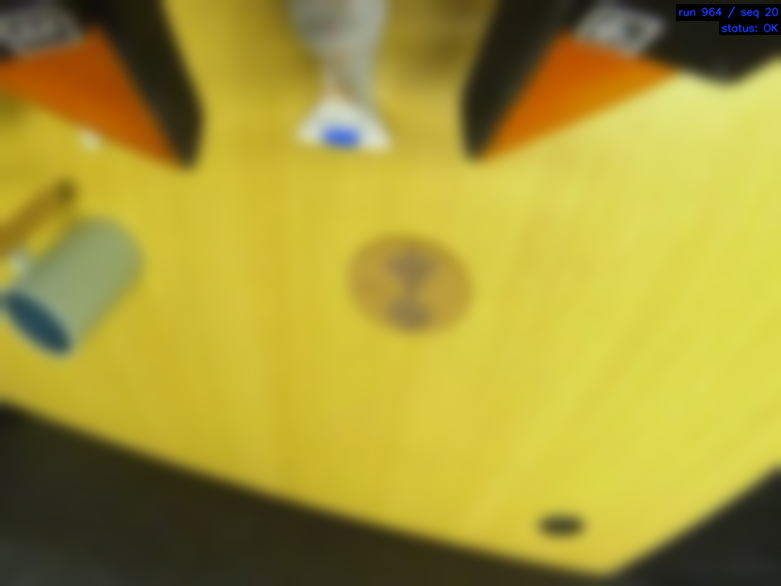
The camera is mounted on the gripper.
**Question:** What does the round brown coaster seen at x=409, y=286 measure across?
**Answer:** 8.0 cm.

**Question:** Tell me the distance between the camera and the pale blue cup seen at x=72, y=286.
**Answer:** 31.0 cm.

